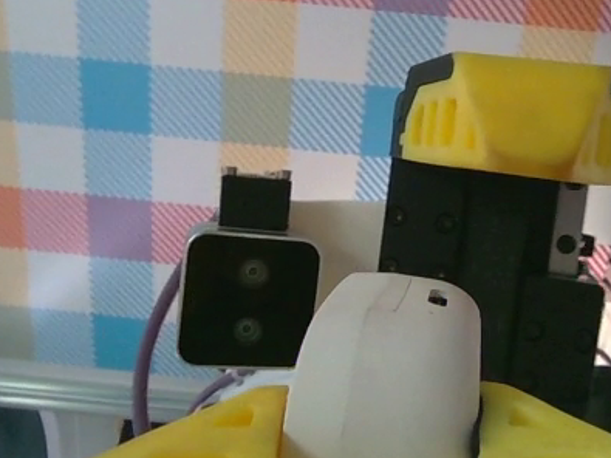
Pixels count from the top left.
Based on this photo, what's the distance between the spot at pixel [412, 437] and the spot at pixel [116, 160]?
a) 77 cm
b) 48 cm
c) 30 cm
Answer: a) 77 cm
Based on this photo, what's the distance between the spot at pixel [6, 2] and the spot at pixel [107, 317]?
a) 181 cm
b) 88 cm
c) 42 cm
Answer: c) 42 cm
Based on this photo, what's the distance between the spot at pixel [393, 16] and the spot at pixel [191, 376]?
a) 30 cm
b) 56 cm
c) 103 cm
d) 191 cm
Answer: b) 56 cm
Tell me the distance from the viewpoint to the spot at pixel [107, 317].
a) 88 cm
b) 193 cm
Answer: a) 88 cm
